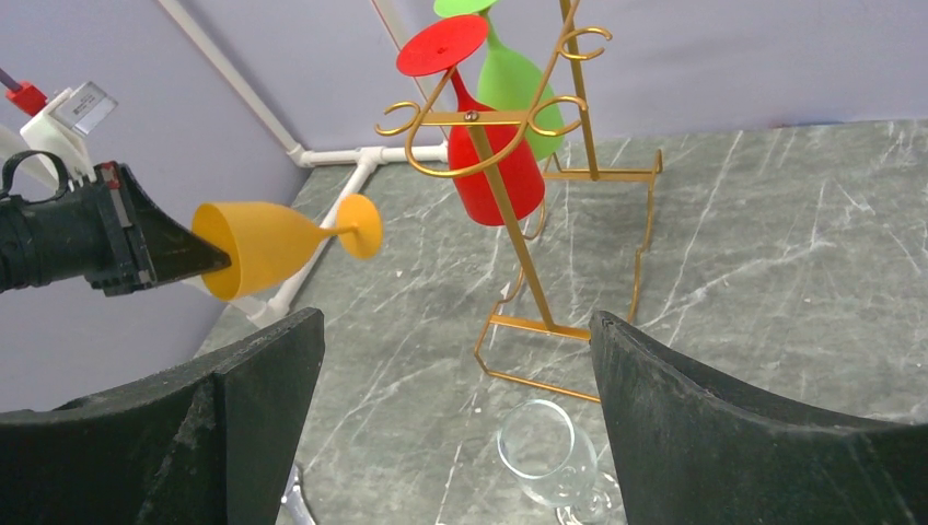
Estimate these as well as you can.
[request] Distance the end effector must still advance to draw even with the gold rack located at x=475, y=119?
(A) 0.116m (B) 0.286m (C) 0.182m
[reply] C
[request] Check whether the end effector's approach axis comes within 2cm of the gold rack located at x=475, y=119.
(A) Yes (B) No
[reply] B
